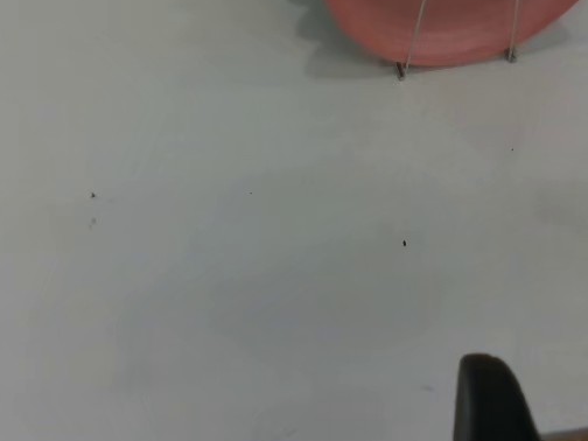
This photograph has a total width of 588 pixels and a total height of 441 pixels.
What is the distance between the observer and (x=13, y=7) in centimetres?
59.0

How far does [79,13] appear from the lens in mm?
574

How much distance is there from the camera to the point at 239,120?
1.628ft

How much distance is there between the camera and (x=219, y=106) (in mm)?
505

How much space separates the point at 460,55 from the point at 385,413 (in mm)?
250

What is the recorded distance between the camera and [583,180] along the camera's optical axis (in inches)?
16.86

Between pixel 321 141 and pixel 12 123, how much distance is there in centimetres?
22.2

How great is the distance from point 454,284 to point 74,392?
8.70 inches

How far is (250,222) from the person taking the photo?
1.473ft

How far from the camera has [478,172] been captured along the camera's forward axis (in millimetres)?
443

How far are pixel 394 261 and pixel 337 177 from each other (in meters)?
0.073

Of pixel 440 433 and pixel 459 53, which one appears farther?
pixel 459 53

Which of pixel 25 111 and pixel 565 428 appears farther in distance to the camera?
pixel 25 111

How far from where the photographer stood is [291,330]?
403mm

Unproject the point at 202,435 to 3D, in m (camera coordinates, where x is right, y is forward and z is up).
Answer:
(-0.048, 0.376, -0.113)

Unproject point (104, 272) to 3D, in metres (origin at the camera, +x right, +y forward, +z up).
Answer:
(-0.116, 0.444, -0.032)

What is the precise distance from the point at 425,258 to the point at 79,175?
0.780ft

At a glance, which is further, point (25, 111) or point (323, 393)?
point (25, 111)

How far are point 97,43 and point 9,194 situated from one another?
0.139 m

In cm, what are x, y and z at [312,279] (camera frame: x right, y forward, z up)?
(1.1, 42.0, -3.5)

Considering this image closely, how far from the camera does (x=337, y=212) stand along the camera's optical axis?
0.443m
